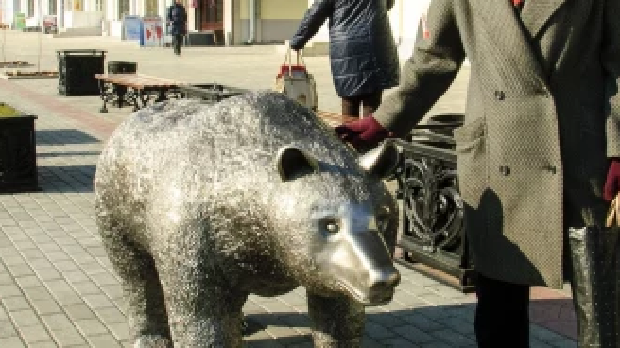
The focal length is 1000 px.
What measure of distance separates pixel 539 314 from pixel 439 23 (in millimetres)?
2003

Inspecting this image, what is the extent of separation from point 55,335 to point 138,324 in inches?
25.7

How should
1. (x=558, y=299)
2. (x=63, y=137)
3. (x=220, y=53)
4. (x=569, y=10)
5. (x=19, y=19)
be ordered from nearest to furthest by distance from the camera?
(x=569, y=10), (x=558, y=299), (x=63, y=137), (x=220, y=53), (x=19, y=19)

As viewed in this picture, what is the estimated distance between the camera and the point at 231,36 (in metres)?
33.5

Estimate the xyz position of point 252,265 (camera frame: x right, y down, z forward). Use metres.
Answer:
(-0.18, 0.29, 3.21)

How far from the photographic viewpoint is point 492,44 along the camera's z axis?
3.15 m

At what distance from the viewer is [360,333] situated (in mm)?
3730

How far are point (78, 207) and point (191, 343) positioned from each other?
15.2 feet

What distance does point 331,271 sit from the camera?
2908mm

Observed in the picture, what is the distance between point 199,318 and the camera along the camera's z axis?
3.27 meters

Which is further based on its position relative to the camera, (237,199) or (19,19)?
(19,19)

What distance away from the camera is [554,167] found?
10.1 ft

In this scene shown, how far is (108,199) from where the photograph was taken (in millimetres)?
3879

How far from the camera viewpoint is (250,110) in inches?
132

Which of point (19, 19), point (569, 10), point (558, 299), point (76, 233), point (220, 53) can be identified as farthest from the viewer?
point (19, 19)

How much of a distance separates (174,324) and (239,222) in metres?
0.44

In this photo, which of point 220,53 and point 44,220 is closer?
point 44,220

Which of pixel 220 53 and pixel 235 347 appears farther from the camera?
pixel 220 53

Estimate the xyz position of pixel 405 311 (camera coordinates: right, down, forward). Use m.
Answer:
(0.47, 0.68, 4.98)

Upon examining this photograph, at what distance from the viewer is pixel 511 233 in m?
3.18

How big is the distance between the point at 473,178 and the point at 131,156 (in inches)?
49.0

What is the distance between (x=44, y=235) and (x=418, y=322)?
304cm

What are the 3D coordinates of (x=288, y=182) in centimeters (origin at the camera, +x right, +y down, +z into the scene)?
(-6, 3, 302)
